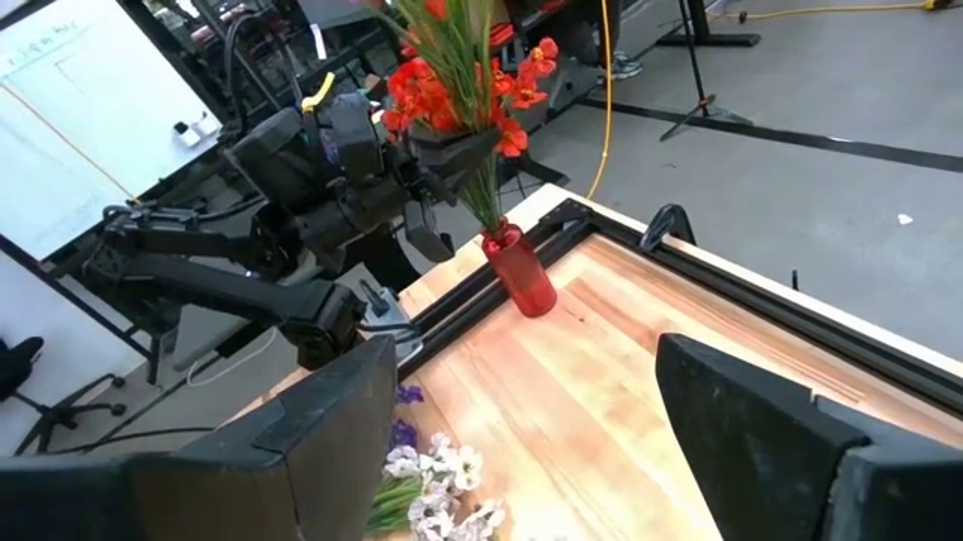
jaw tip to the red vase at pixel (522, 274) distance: 17.1 in
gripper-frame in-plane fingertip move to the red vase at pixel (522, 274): right 1.0 in, down 5.4 in
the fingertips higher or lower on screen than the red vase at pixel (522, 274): lower
